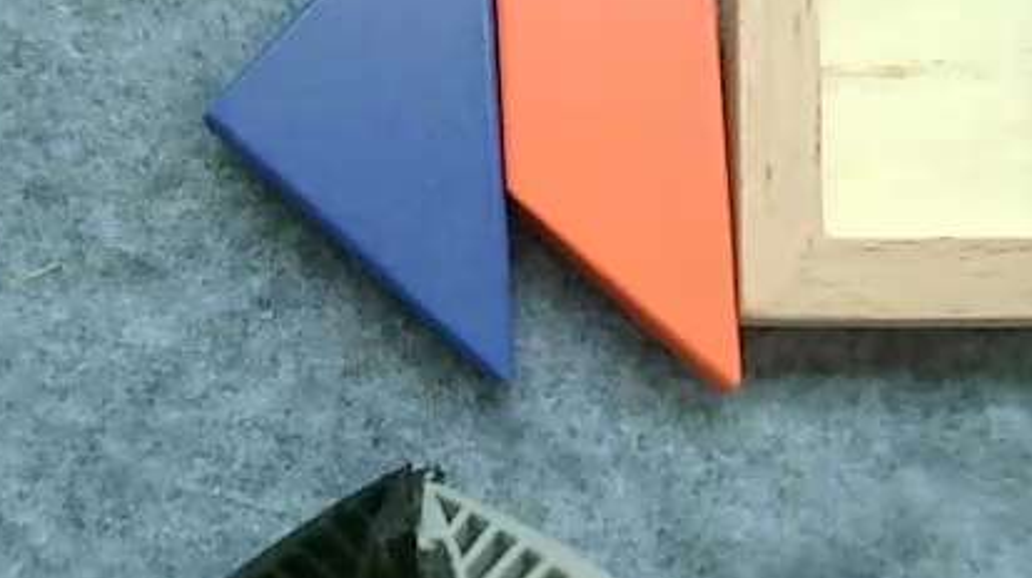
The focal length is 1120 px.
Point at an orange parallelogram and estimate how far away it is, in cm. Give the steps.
Location: (611, 90)
Endpoints: (501, 99), (719, 83)
Span in pixels = sqrt((719 - 501)^2 + (99 - 83)^2) = 219 px
Actual span ≈ 2.5 cm
Distance from the camera = focal length * actual span / span in pixels = 1120 * 2.5 / 219 = 12.8 cm
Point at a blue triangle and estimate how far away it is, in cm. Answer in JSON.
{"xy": [367, 108], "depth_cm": 12.7}
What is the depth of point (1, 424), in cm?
13.5
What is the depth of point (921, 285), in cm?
12.7
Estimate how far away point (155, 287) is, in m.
0.14
